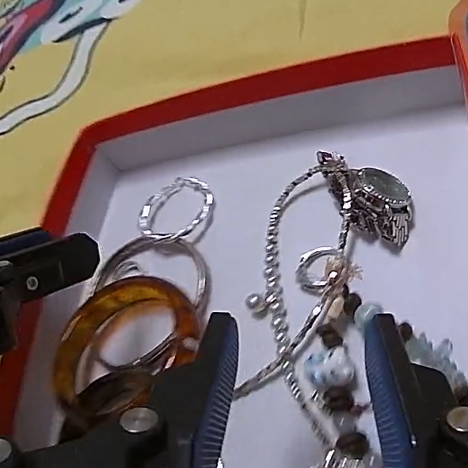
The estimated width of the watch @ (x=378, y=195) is 2.4 cm.
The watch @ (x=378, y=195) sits 19.6 cm from the camera.
